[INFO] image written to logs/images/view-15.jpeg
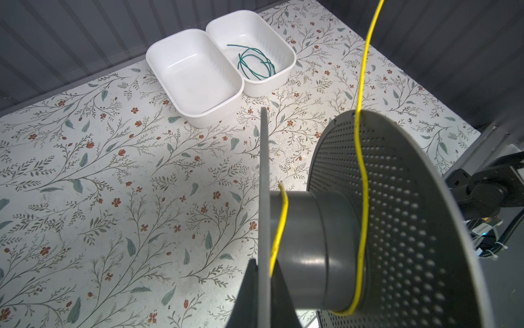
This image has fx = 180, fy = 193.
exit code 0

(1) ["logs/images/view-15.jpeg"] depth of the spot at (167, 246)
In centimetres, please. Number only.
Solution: 34.5
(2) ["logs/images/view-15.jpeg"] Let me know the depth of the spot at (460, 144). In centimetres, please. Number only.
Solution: 47.4
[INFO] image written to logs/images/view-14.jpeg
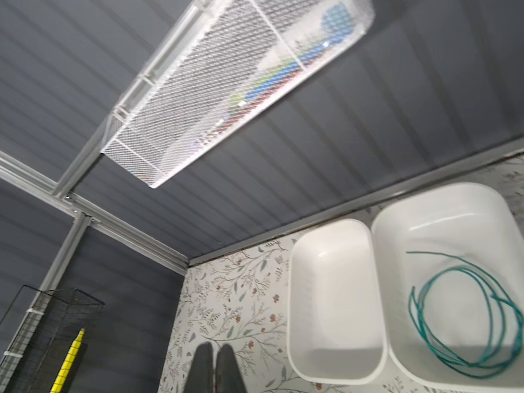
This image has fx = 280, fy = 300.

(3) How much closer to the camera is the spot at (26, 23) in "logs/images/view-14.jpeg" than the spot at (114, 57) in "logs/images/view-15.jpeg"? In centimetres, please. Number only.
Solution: 12.1
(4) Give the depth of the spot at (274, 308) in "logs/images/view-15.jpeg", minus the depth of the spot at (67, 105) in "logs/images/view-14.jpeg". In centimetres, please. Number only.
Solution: -44.8
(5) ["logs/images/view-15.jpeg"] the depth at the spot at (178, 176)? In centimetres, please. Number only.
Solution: 39.6
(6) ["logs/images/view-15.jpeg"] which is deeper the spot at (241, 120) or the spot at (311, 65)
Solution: spot at (311, 65)
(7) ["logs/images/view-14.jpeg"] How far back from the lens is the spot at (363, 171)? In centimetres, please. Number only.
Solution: 60.0
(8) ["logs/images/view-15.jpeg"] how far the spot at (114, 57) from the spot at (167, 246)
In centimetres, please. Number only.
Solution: 51.2
